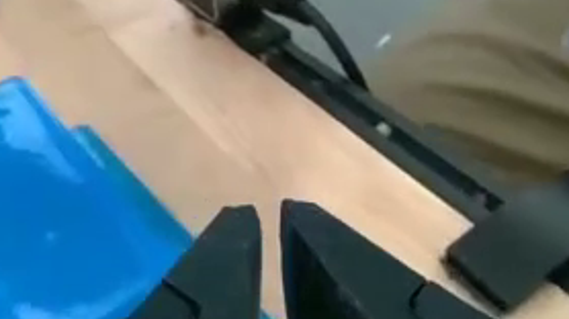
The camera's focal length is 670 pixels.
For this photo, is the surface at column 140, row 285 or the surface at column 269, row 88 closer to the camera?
surface at column 140, row 285
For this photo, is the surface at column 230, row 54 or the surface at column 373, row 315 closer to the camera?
surface at column 373, row 315
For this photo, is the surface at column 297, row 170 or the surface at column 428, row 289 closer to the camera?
surface at column 428, row 289
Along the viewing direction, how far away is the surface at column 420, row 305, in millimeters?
73
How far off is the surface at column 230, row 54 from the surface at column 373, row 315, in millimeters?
260
